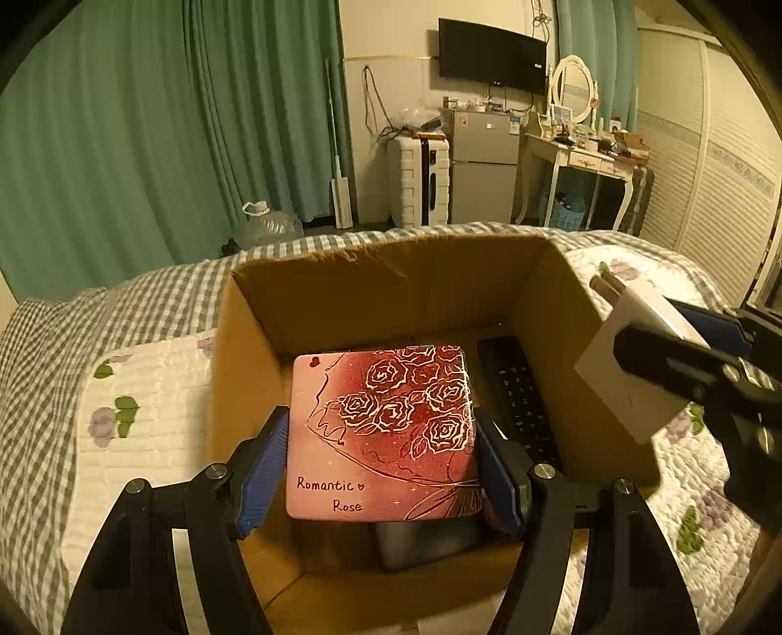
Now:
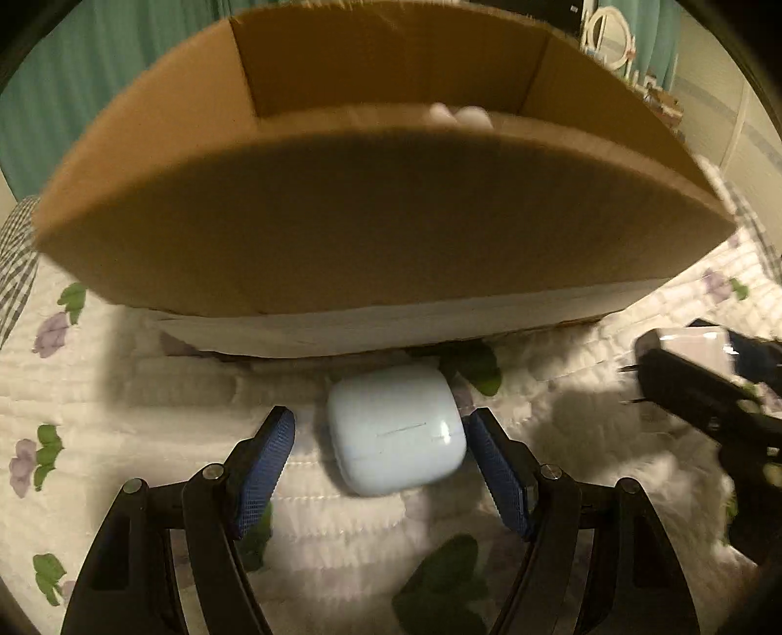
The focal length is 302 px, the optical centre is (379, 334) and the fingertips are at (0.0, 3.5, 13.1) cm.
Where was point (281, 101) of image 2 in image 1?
[294, 337]
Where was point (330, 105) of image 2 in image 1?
[339, 337]
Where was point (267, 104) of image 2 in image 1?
[280, 340]
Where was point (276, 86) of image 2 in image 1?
[288, 327]
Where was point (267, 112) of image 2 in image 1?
[281, 345]
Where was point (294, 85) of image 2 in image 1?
[305, 326]
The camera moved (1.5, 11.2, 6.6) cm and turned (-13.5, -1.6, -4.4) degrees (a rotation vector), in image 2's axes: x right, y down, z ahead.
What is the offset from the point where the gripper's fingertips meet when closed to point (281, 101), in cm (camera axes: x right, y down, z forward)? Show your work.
Match in image 1: (294, 337)
Lens distortion: too large to triangulate
Depth by eye: about 15.8 cm
Right of the camera: about -7.0 cm
Down from the camera: about -16.6 cm
From the fingertips = (right, down, depth) - fingertips = (-7.0, -16.6, 15.8) - (0.0, 3.5, 13.1) = (-7.0, -20.1, 2.7) cm
Between the fingers? no
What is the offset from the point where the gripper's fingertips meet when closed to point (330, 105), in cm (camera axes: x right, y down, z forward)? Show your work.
Match in image 1: (339, 337)
Lens distortion: too large to triangulate
Depth by eye: about 17.0 cm
Right of the camera: about -3.6 cm
Down from the camera: about -16.6 cm
From the fingertips = (right, down, depth) - fingertips = (-3.6, -16.6, 17.0) - (0.0, 3.5, 13.1) = (-3.6, -20.1, 3.9) cm
Between the fingers? no
